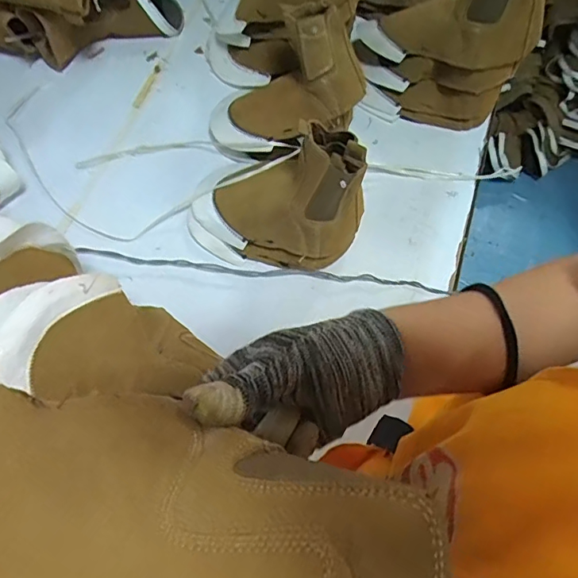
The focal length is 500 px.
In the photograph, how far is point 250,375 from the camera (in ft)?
0.85

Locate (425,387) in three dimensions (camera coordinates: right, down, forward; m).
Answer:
(0.086, 0.062, 0.315)

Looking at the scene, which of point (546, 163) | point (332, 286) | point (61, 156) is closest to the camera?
point (332, 286)

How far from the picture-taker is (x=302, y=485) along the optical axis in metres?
0.19

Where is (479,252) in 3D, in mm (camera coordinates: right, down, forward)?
(627, -121, 1640)

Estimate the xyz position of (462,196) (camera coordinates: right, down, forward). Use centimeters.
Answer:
(26.3, -14.0, 75.8)

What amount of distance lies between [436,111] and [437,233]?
0.22 metres

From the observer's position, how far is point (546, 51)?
1.75m

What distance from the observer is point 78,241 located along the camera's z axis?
763mm

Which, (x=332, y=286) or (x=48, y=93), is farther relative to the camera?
(x=48, y=93)

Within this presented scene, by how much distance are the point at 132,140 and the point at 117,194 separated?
112mm

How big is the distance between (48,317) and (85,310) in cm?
3.8

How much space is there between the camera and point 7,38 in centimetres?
86.0

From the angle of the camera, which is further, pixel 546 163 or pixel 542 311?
pixel 546 163

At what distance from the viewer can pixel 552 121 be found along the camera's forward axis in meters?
1.78

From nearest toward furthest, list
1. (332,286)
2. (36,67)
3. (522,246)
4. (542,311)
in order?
1. (542,311)
2. (332,286)
3. (36,67)
4. (522,246)

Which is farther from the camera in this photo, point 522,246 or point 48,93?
point 522,246

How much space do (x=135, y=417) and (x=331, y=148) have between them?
508 mm

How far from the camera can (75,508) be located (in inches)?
6.82

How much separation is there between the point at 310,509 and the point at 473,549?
0.10 m

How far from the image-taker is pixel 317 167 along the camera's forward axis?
2.022 feet

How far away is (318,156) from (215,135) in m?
0.27

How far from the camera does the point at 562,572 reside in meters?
0.19
